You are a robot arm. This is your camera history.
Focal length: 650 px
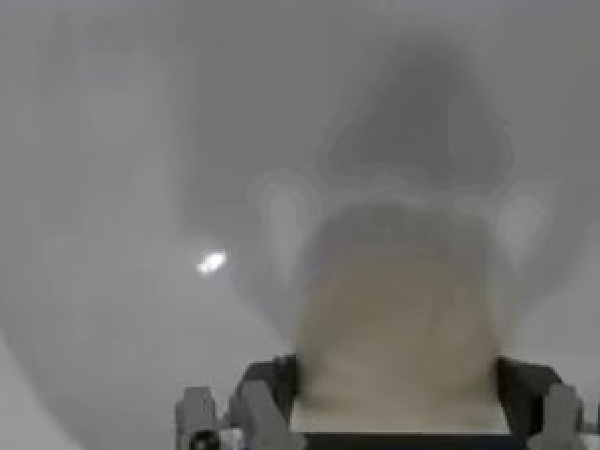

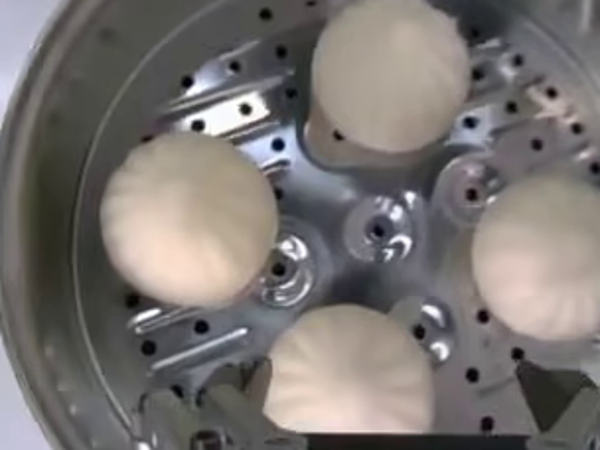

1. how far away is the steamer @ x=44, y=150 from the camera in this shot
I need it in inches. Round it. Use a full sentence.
Relative to the camera, the steamer @ x=44, y=150 sits at a depth of 10 in.
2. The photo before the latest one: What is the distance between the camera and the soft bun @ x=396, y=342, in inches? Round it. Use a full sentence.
By my estimate, the soft bun @ x=396, y=342 is 9 in from the camera.
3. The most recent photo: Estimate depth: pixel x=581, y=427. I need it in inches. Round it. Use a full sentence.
Pixel x=581, y=427 is at a depth of 6 in.
